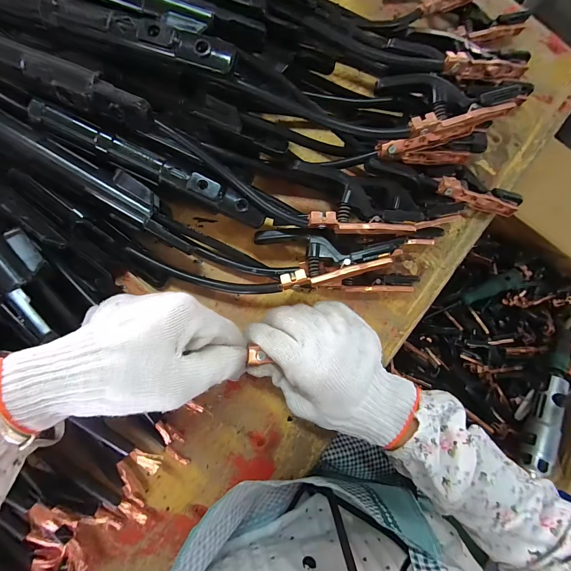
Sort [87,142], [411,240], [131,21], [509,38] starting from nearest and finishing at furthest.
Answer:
[131,21]
[87,142]
[411,240]
[509,38]

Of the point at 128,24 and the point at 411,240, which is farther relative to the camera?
the point at 411,240

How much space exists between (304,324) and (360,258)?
0.073 meters

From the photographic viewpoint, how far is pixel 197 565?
19.2cm

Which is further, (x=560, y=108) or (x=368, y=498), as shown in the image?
(x=560, y=108)

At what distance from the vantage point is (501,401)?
0.509m

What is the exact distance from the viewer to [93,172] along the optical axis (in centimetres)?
23.7

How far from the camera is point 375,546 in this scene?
221 millimetres

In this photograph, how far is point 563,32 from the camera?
56.0cm

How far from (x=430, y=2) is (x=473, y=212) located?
0.225 metres

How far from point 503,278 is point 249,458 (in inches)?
18.80

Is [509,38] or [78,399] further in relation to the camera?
[509,38]

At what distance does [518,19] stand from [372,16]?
0.164 metres

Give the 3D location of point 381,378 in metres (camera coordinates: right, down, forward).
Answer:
(0.079, 0.076, 0.249)

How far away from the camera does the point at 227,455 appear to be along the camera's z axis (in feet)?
0.911

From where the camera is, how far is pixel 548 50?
1.139ft

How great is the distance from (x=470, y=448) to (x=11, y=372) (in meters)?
0.294

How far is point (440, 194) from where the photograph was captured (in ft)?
0.990

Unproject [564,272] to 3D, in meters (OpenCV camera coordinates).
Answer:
(0.454, -0.022, 0.492)

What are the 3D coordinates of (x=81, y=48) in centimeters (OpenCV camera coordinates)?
(-15.0, -17.4, 22.3)

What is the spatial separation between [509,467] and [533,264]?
0.422m

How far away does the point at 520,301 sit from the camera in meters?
0.533

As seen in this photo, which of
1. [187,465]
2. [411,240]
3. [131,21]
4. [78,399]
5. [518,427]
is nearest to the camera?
[78,399]
